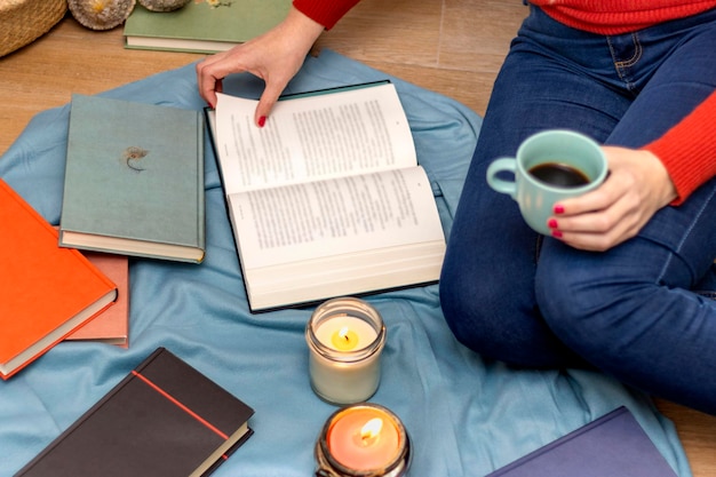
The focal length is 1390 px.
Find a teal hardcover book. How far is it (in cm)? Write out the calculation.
Position in the image: (134, 180)
Opposite edges: (108, 98), (159, 257)
Apparent size = sqrt((159 - 108)^2 + (257 - 98)^2) = 167 px
Actual size: about 17.9 cm
Distance = focal length * actual size / apparent size = 1390 * 17.9 / 167 = 149.0 cm
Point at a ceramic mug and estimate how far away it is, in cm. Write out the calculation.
Position in the image: (548, 173)
Opposite edges: (498, 191), (601, 149)
Apparent size = sqrt((601 - 498)^2 + (191 - 149)^2) = 111 px
Actual size: about 9.7 cm
Distance = focal length * actual size / apparent size = 1390 * 9.7 / 111 = 121.5 cm
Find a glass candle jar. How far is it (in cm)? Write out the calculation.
Position in the image: (344, 350)
Opposite edges: (343, 403), (345, 297)
Apparent size = sqrt((345 - 343)^2 + (403 - 297)^2) = 106 px
Actual size: about 10.3 cm
Distance = focal length * actual size / apparent size = 1390 * 10.3 / 106 = 135.1 cm
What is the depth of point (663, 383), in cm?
130.3
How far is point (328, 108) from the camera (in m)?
1.571
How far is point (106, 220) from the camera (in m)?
1.431
